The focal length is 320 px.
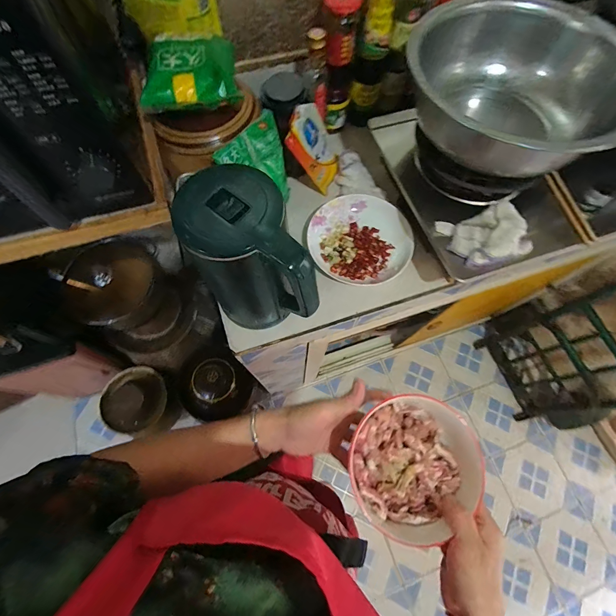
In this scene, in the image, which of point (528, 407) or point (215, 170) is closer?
point (215, 170)

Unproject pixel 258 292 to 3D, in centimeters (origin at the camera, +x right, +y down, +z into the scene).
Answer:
(-7.6, -2.4, 48.8)

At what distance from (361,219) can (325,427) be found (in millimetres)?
442

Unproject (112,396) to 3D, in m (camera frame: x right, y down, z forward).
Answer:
(-0.644, 0.290, 1.048)

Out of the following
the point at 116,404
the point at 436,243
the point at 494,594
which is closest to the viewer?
the point at 494,594

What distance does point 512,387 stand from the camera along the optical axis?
52.62 inches

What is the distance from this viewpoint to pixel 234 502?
0.258 metres

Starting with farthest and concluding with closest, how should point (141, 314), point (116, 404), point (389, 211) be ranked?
1. point (116, 404)
2. point (141, 314)
3. point (389, 211)

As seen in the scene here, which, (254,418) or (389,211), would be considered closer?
(254,418)

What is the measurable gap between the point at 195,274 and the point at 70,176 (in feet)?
2.084

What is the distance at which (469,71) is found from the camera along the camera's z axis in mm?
539

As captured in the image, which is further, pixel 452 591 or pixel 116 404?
pixel 116 404

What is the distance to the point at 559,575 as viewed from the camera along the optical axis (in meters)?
1.101

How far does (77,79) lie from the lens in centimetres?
29.2

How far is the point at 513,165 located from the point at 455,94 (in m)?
0.179

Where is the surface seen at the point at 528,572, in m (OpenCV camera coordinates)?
(0.768, 0.921, 1.108)

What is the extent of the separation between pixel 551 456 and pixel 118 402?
1.603 meters

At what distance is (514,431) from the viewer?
1.267 metres

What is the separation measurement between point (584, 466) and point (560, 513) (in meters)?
0.206

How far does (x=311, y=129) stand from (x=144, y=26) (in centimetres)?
29.4

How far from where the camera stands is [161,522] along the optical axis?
22.0cm

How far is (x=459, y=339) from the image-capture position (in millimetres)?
1378

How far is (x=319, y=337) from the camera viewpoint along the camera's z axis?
650mm
